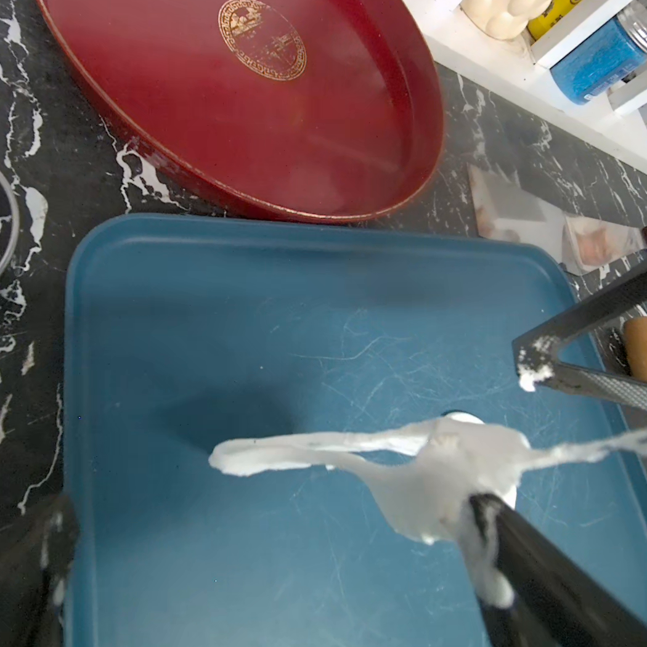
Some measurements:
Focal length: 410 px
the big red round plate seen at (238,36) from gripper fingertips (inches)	11
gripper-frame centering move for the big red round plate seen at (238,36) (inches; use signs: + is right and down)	-1, -4
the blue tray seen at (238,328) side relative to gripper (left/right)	left
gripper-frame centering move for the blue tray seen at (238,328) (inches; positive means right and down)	-1, 1
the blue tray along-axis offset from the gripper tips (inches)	5
